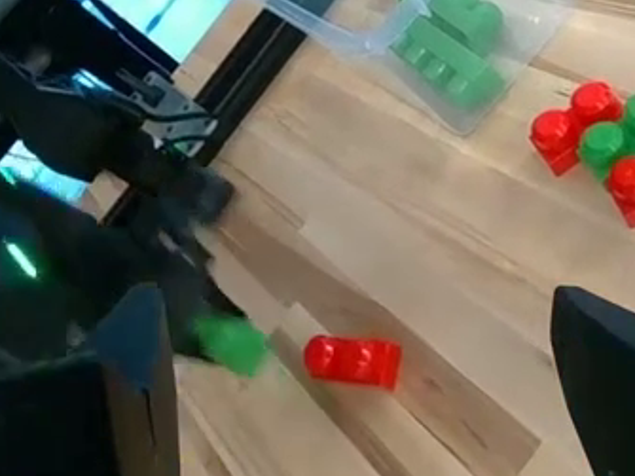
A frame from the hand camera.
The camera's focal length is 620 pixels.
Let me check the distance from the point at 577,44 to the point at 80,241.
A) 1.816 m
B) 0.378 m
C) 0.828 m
B
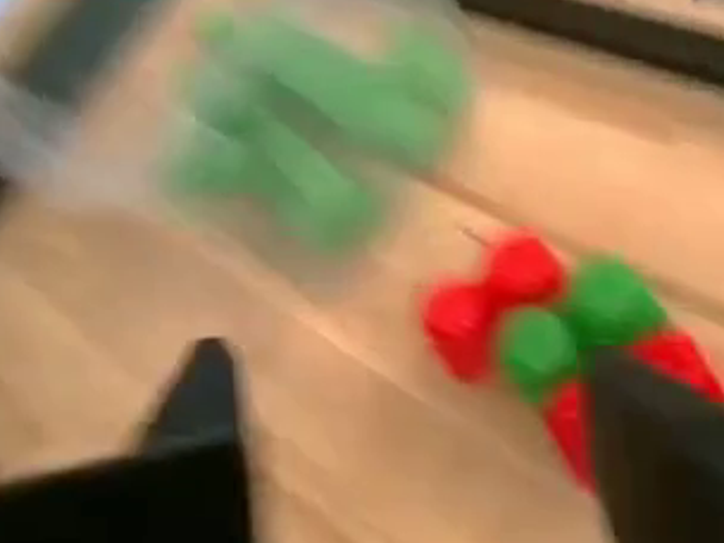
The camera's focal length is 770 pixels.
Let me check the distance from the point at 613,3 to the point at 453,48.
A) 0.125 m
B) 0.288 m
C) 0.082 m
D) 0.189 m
C
